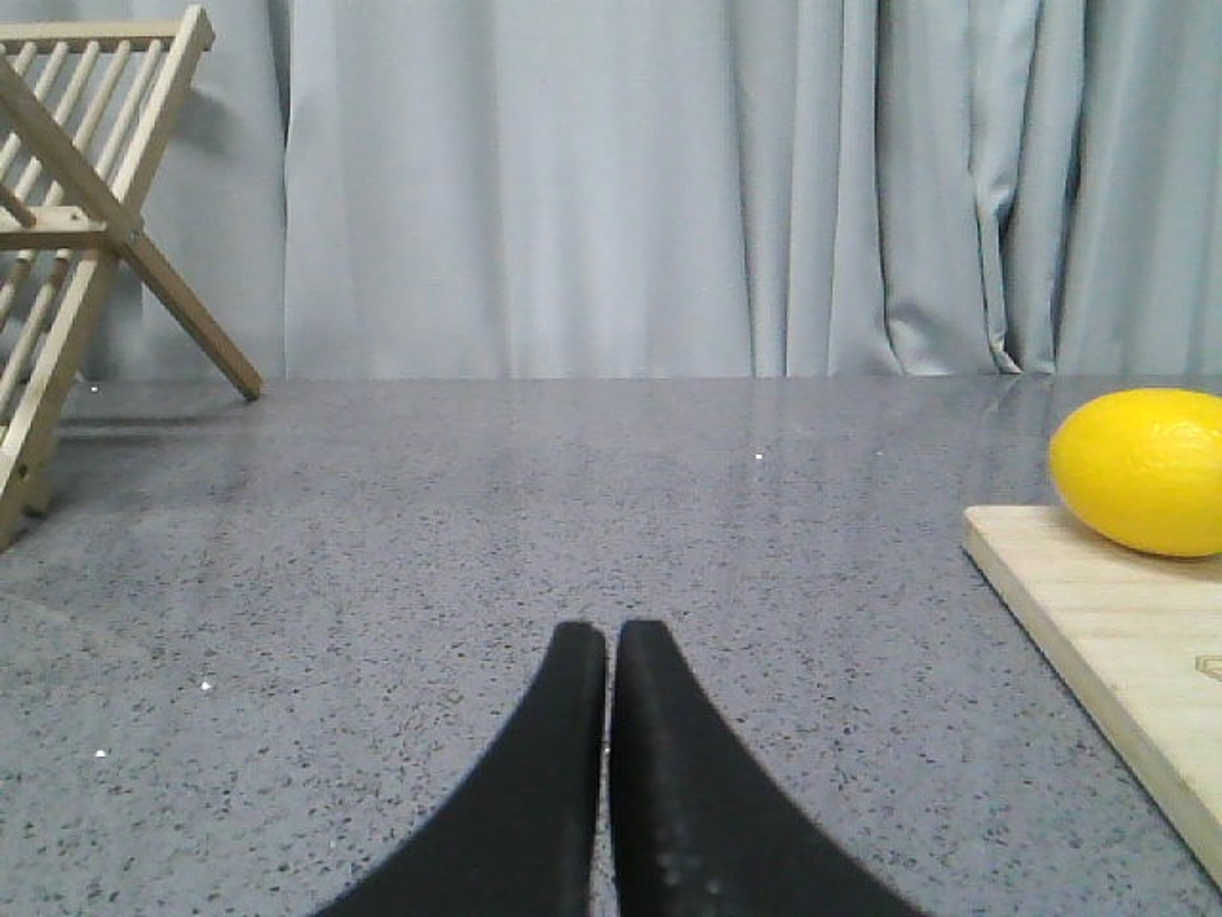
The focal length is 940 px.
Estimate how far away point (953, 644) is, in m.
0.348
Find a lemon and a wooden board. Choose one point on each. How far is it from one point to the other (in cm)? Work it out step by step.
Lemon: pixel (1135, 457), depth ~ 35.6 cm
Wooden board: pixel (1127, 621), depth ~ 32.2 cm
Difference across the image ~ 5.8 cm
Depth difference = 35.6 - 32.2 = 3.4 cm
Distance = sqrt(difference across the image**2 + depth difference**2) = sqrt(5.8**2 + 3.4**2) = 6.7 cm
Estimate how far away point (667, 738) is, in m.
0.083
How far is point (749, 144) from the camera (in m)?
0.730
